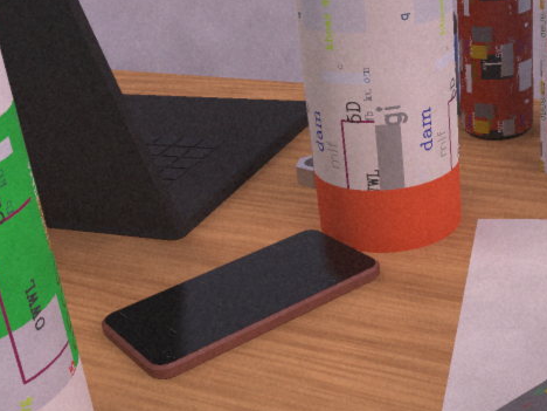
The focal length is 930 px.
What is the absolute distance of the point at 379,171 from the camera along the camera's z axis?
1.696 feet

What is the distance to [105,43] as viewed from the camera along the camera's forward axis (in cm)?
124.1

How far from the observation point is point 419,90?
0.501 meters

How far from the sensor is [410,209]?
1.729 ft

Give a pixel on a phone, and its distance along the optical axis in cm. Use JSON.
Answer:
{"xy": [236, 302], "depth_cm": 49.3}

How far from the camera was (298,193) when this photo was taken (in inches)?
24.82

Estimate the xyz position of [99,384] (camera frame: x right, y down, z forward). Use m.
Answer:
(-0.083, 0.086, 0.456)

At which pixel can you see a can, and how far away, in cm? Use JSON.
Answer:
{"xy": [496, 39], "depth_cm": 63.6}

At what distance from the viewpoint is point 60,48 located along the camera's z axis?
0.498 meters

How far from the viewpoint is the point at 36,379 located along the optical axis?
0.371m

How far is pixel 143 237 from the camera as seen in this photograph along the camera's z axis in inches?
23.49
